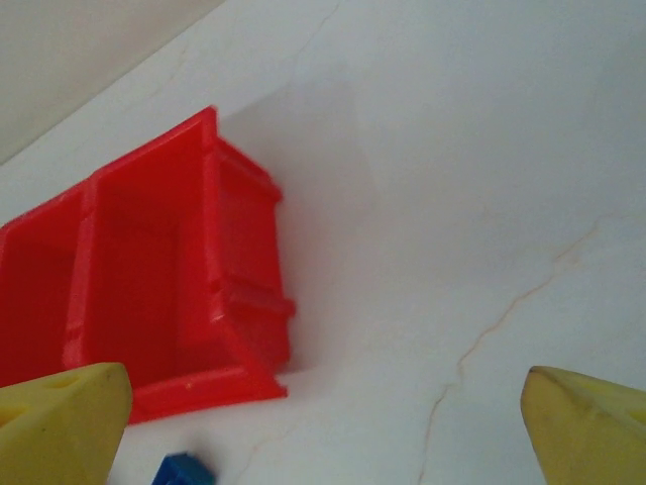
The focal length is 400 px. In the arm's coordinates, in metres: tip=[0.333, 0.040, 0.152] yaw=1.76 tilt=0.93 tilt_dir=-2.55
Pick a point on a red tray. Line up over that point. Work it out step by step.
Red tray: pixel (144, 268)
Going straight down, the gripper lands at: (448, 391)
Gap right in the image: about -0.210 m
Gap up in the image: about 0.086 m
Image right, in the arm's axes = (cos(yaw), sin(yaw)) = (cos(1.76), sin(1.76)) = (-0.188, 0.982)
Image up, in the arm's axes = (-sin(yaw), cos(yaw)) = (-0.982, -0.188)
Move = gap right * image right + gap up * image up = -0.210 * (-0.188, 0.982) + 0.086 * (-0.982, -0.188) = (-0.045, -0.222) m
Goal = tip + move = (0.333, 0.040) + (-0.045, -0.222) = (0.288, -0.182) m
Length of the move = sqrt((-0.045)^2 + (-0.222)^2) = 0.227 m
Lined up before the move (within 0.02 m)? 0.227 >= 0.02, so no
